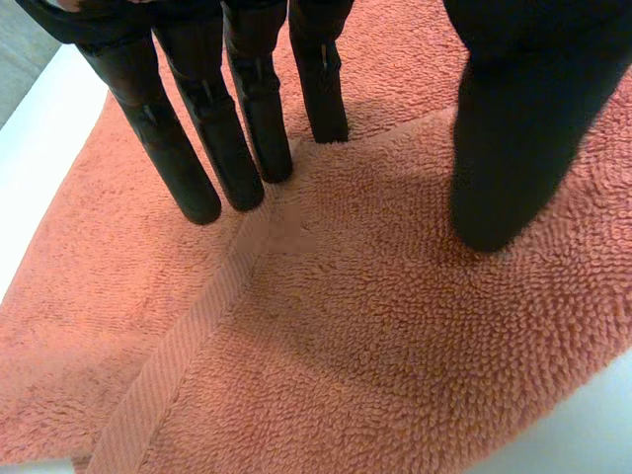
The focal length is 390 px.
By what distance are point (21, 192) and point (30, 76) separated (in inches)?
10.27

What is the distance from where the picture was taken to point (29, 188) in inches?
13.72

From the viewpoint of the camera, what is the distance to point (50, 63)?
0.52 metres

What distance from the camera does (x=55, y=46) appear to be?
532mm

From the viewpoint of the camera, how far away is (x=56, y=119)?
0.40 metres

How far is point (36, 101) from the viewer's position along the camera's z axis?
0.47 m

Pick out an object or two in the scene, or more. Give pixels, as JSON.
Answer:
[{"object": "towel", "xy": [375, 345]}]

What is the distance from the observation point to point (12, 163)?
40.7 cm

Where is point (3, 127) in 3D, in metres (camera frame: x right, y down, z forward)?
(-0.402, -0.144, 0.492)

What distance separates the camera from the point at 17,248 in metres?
0.30

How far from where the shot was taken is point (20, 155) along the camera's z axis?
0.41 meters

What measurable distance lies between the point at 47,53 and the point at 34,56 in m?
0.02

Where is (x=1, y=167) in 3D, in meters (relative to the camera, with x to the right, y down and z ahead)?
(-0.344, -0.080, 0.419)

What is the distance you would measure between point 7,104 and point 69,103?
0.18 meters
